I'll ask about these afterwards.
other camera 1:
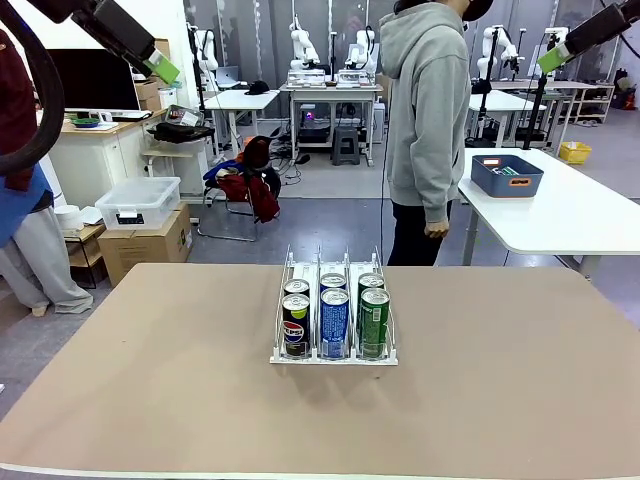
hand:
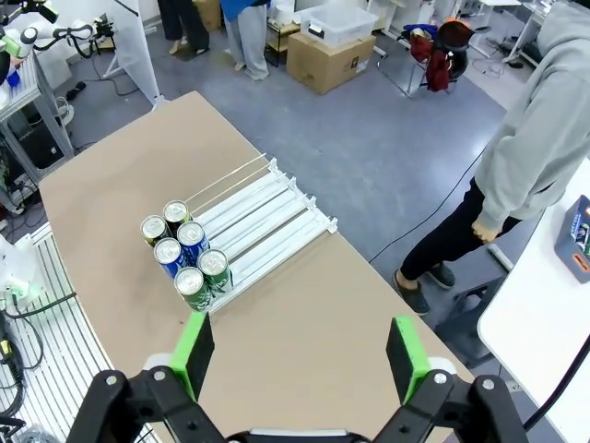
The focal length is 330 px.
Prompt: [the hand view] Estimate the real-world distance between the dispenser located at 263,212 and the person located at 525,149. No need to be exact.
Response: About 65 centimetres.

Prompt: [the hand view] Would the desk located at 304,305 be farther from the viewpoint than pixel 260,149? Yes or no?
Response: No.

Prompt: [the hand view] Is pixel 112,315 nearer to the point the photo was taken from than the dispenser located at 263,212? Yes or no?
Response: Yes.

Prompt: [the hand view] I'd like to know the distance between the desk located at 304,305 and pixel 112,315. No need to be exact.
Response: About 43 centimetres.

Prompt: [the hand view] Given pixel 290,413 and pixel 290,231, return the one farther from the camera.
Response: Pixel 290,231.

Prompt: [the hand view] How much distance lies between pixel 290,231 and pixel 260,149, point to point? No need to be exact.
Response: About 138 centimetres.

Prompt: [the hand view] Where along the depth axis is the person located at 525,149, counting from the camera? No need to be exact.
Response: About 63 centimetres.

